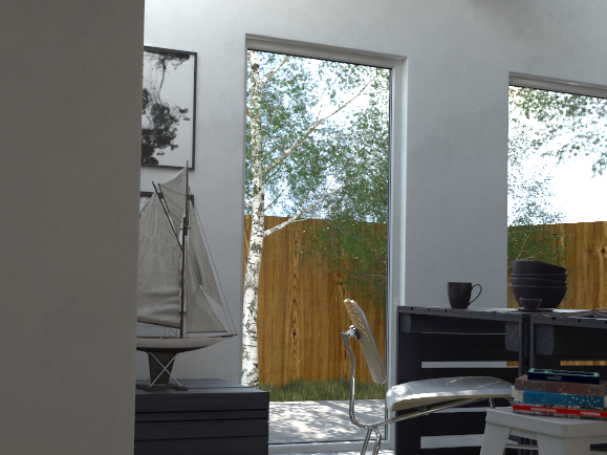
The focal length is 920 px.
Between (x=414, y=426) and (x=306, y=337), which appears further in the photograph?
(x=306, y=337)

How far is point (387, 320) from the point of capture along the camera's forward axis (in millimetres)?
5097

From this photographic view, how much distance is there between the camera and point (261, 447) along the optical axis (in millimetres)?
3883

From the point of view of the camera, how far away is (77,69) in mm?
2375

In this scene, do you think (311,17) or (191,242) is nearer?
(191,242)

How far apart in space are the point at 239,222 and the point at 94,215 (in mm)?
2213

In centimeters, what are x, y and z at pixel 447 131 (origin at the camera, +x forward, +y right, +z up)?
(524, 78, 53)

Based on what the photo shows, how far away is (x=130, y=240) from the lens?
2.43 m

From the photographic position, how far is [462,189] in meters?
5.27

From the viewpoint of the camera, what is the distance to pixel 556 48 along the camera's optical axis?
223 inches

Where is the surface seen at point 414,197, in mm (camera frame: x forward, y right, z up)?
(5111, 592, 161)

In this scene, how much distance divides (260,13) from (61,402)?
9.40ft

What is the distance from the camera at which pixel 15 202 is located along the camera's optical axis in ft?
7.47

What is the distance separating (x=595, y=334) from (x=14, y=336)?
2118 mm

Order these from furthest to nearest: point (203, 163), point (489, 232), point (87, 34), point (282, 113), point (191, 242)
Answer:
1. point (489, 232)
2. point (282, 113)
3. point (203, 163)
4. point (191, 242)
5. point (87, 34)

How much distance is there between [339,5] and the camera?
16.2 ft

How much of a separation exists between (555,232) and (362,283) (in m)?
1.37

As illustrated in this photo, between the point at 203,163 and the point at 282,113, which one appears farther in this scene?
the point at 282,113

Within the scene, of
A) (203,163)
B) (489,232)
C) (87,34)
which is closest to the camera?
(87,34)

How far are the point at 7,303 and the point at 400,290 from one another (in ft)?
10.2

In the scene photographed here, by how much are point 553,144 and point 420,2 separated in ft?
4.02

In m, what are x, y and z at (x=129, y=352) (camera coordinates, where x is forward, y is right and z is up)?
(2.41, -0.47, -0.34)

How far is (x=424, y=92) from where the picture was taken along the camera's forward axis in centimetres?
517
